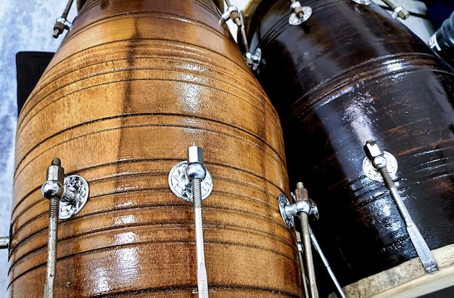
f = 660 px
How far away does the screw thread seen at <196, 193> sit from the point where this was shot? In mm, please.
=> Around 602 mm.
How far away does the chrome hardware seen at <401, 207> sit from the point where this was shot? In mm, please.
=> Around 697 mm.
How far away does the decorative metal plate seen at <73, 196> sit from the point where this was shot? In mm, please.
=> Around 623 mm.
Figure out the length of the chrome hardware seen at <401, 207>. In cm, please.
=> 15.4 cm, roughly.
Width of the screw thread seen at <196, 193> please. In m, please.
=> It measures about 0.008 m.
